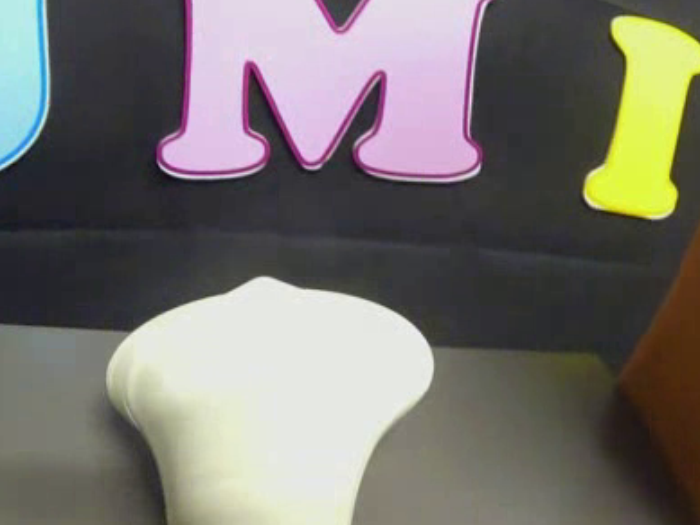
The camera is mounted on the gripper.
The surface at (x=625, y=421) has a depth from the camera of 24.7 cm.
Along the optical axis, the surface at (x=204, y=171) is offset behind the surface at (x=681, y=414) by 41.1 cm.
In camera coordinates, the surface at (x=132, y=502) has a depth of 17.4 cm.
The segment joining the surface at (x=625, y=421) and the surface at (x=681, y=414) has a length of 3.4 cm.
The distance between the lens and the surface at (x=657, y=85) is 69.7 cm.
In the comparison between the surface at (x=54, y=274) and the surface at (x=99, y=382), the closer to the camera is the surface at (x=99, y=382).
